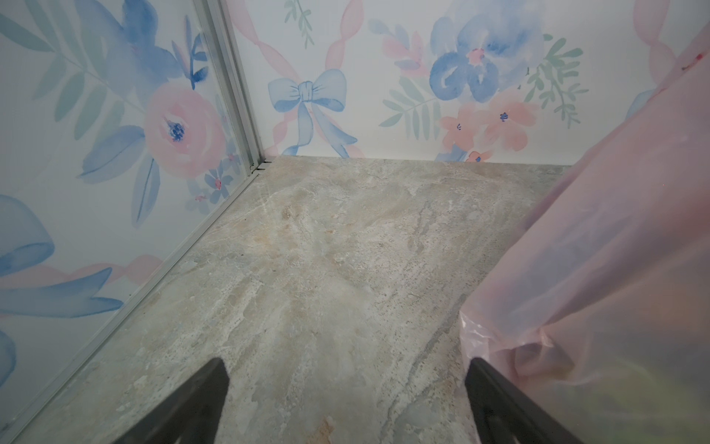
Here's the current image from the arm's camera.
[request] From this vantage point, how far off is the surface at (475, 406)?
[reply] 0.089 m
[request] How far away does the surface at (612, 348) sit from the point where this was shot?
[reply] 0.103 m
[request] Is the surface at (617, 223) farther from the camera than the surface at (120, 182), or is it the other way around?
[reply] the surface at (120, 182)
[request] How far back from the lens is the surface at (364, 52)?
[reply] 0.388 m
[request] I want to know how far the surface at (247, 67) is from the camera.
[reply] 0.428 m
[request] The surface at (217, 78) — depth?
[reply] 0.415 m
